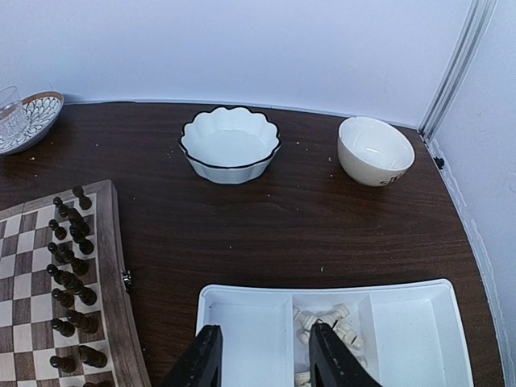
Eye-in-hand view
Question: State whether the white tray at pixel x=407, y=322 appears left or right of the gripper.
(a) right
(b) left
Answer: (a) right

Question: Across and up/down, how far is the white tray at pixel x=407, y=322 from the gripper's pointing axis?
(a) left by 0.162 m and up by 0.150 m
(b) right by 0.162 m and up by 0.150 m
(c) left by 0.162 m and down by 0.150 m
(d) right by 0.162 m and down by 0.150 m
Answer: (d) right by 0.162 m and down by 0.150 m

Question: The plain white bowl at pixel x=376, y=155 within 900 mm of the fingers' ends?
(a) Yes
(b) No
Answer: (a) Yes

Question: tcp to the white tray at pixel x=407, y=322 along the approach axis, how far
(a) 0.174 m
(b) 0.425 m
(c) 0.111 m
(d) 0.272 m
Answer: (c) 0.111 m

